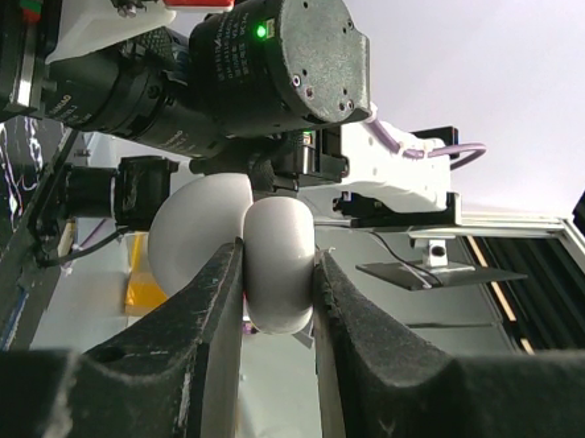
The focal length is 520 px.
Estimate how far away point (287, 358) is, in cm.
294.2
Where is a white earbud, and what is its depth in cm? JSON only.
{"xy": [280, 222], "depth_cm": 14.2}
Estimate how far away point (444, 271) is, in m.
0.985
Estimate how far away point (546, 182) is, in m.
1.016
